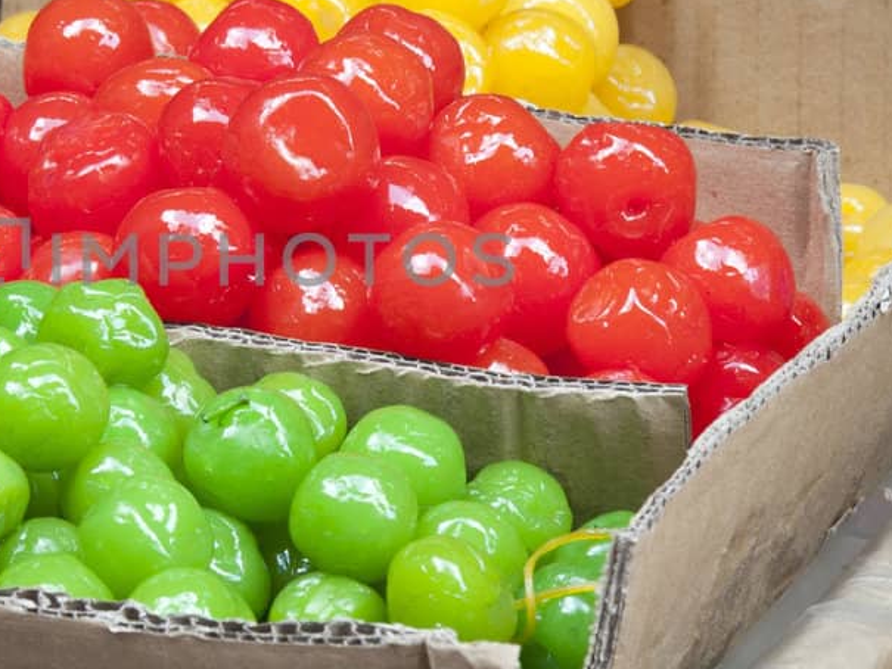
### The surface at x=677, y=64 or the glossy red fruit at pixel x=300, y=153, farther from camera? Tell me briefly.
The surface at x=677, y=64 is further.

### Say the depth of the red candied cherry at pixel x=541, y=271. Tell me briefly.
It's 21.1 inches away.

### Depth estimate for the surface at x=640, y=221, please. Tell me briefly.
The depth is 21.7 inches.

